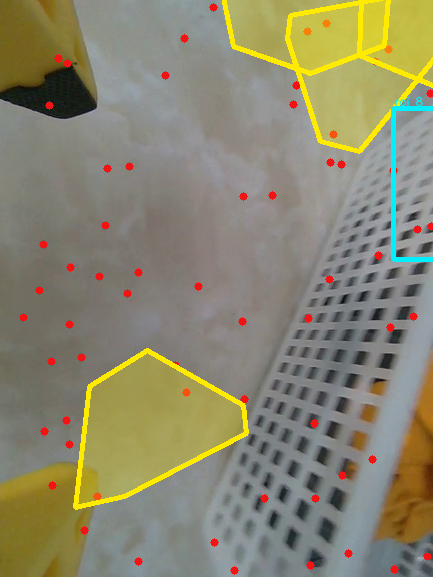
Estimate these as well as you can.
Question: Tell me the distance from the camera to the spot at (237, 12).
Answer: 202 millimeters

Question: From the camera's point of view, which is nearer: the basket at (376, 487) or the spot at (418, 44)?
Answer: the basket at (376, 487)

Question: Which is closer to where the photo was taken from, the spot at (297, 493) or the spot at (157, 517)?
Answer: the spot at (297, 493)

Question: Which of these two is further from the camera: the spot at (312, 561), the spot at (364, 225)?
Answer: the spot at (364, 225)

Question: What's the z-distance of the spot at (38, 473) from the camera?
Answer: 91 millimeters

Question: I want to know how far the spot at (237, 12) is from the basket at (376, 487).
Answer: 242 millimeters

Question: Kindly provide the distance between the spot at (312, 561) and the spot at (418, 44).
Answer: 385 millimeters

